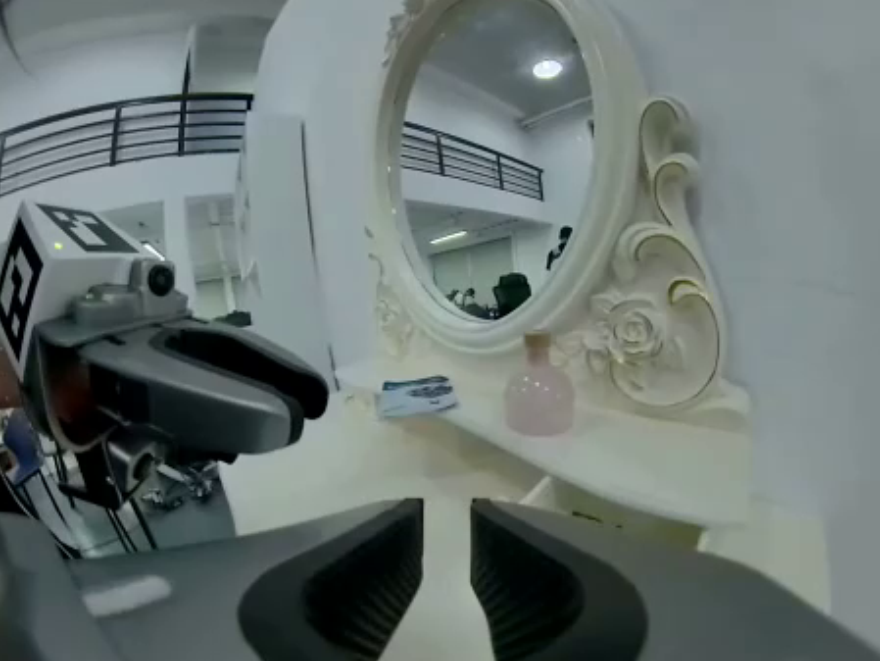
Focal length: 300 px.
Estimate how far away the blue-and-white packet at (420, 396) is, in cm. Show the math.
True span ≈ 11.8 cm
Edges: (377, 401), (455, 393)
Span in the image = √((455 - 377)² + (401 - 393)²) = 78 px
Depth = focal length · true span / span in the image = 300 · 11.8 / 78 = 45.4 cm
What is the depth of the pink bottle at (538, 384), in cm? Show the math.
True span ≈ 10.6 cm
Edges: (538, 332), (538, 434)
Span in the image = 434 - 332 = 102 px
Depth = focal length · true span / span in the image = 300 · 10.6 / 102 = 31.2 cm
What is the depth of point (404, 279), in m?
0.585
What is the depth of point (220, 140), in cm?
239.8
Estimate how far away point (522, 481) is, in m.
0.356
